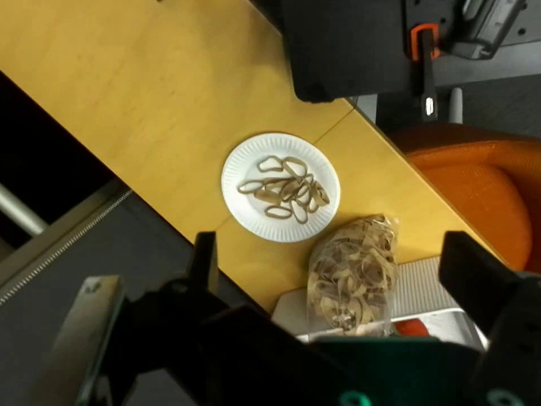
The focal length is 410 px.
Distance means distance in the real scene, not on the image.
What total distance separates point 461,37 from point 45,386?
0.485 metres

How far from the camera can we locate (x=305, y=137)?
0.733 m

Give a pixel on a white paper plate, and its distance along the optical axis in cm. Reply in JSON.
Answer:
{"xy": [240, 211], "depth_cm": 83.4}

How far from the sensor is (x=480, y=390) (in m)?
0.074

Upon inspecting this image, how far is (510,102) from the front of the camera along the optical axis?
1342 millimetres

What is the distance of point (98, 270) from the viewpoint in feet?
2.603

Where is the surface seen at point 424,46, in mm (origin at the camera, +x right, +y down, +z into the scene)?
(170, -173, 463)

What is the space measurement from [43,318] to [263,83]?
1.783ft

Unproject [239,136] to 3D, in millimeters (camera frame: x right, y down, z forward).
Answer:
(-59, -123, 767)

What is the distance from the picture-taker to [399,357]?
88mm

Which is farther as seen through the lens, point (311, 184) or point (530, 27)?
point (311, 184)

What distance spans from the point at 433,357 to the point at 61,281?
77.6 centimetres

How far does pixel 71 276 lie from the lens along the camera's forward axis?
75.3 cm

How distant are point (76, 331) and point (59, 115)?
2.887 feet

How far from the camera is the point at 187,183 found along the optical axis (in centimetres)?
84.5

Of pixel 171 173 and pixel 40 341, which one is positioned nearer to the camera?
pixel 40 341

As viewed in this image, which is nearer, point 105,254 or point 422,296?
point 422,296

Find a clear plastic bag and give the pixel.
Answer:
(353, 270)

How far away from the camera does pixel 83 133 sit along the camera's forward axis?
857mm
